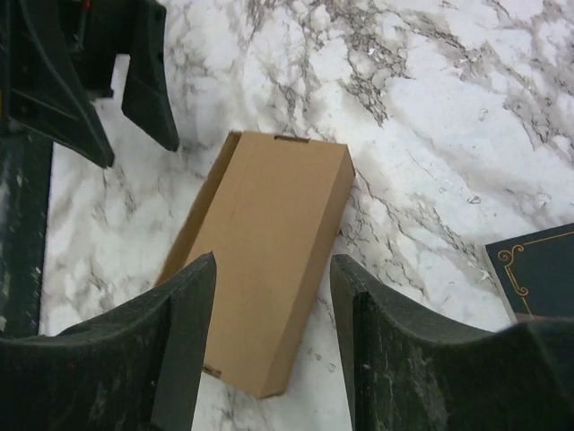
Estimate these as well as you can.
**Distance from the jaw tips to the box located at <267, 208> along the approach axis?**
8.9 cm or so.

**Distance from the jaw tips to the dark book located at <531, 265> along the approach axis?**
4.0 cm or so.

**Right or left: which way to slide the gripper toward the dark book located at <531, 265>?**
The answer is right.

